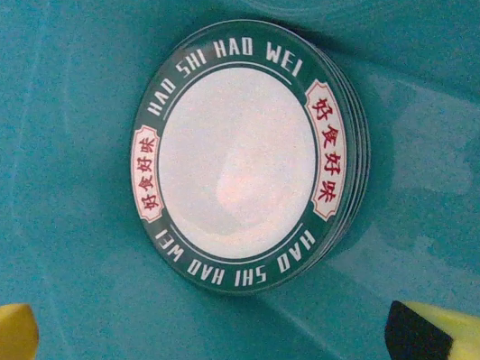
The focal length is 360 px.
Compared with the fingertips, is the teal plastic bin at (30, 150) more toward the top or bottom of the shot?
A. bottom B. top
B. top
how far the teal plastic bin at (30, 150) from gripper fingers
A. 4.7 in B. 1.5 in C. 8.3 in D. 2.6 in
C. 8.3 in
